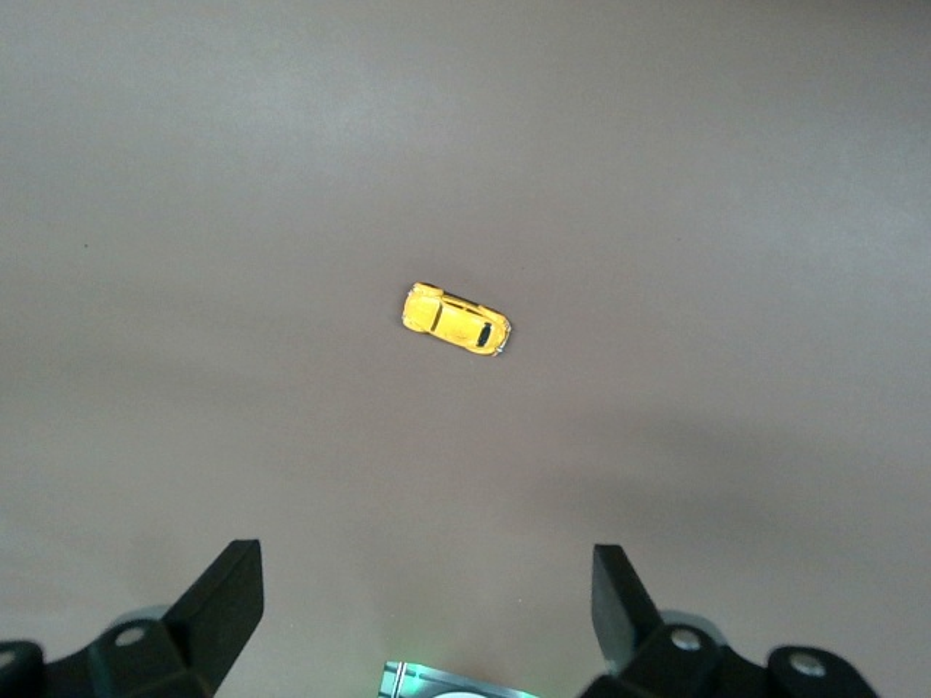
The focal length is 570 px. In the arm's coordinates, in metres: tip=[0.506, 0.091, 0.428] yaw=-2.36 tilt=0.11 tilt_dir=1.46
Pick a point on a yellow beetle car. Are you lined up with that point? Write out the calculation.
Yellow beetle car: at (476, 327)
Spot straight below the gripper: (487, 337)
Gap right in the image: about -0.011 m
Gap up in the image: about 0.011 m
Image right, in the arm's axes = (cos(yaw), sin(yaw)) = (cos(-2.36), sin(-2.36)) = (-0.710, -0.704)
Image up, in the arm's axes = (-sin(yaw), cos(yaw)) = (0.704, -0.710)
Move = gap right * image right + gap up * image up = -0.011 * (-0.710, -0.704) + 0.011 * (0.704, -0.710) = (0.016, 0.000) m
Target = tip + move = (0.506, 0.091) + (0.016, 0.000) = (0.522, 0.091) m
Length of the move = sqrt(0.016^2 + 0.000^2) = 0.016 m
Lined up (within 0.02 m)? 0.016 < 0.02, so yes
